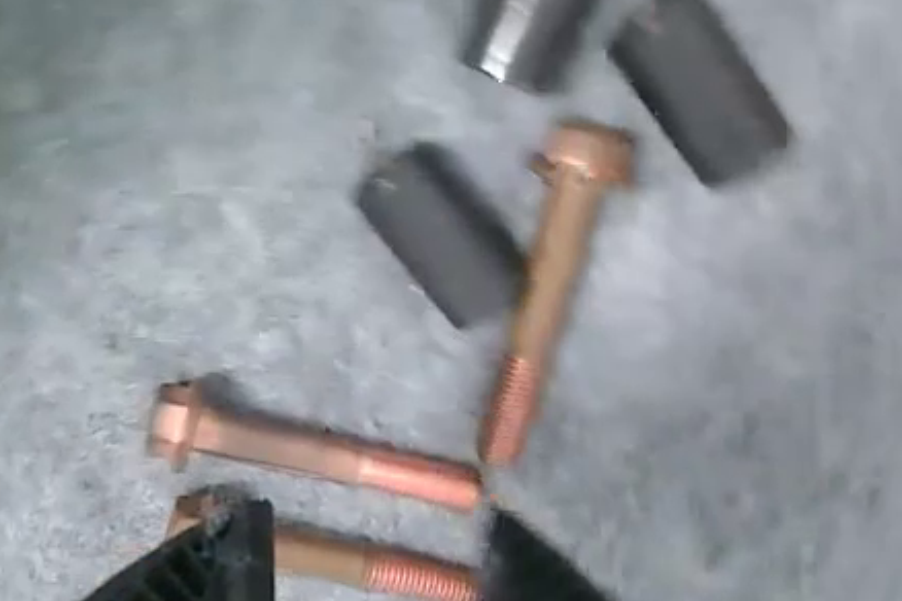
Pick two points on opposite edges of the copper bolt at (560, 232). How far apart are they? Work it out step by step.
Physical span ≈ 6.9 cm
Edges: (482, 428), (603, 127)
Span in pixels = √((603 − 482)² + (428 − 127)²) = 324 px
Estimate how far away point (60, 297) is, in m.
0.195
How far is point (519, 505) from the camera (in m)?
0.218
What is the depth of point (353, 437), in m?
0.209
